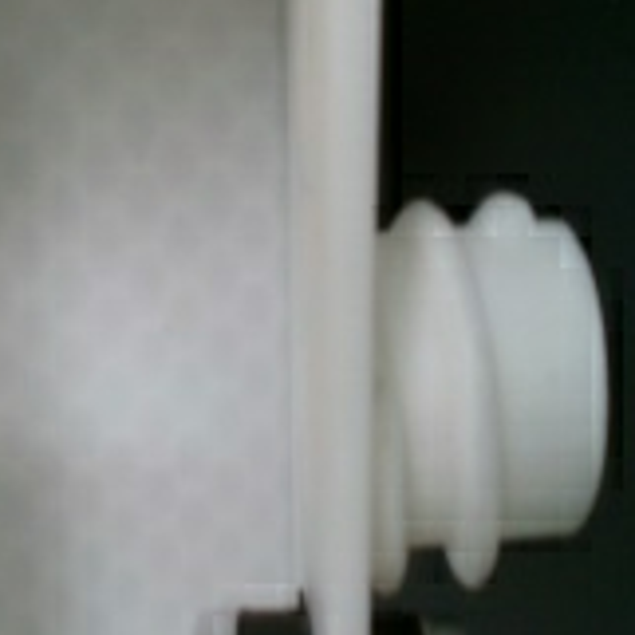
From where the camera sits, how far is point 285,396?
0.10 metres

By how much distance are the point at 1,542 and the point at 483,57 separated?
88 mm

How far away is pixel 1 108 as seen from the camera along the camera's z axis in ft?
0.28

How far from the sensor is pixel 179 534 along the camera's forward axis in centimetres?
10.4

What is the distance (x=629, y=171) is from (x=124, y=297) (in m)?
0.08

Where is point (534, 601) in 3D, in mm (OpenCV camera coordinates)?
(40, 30, 119)

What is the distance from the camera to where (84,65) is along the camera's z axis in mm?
88

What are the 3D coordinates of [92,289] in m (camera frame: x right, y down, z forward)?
(-0.034, -0.002, 0.094)

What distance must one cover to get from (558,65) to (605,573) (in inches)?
2.19

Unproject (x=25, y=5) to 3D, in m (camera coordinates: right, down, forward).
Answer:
(-0.040, -0.024, 0.085)

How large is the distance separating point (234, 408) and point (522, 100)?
0.176 ft

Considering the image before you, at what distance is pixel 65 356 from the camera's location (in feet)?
0.31

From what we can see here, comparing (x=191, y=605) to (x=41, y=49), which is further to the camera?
(x=191, y=605)

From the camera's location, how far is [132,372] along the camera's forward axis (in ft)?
0.32

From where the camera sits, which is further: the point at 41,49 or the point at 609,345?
the point at 609,345

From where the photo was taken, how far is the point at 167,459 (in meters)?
0.10

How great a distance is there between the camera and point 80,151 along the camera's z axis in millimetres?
89

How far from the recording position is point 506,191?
0.341 feet
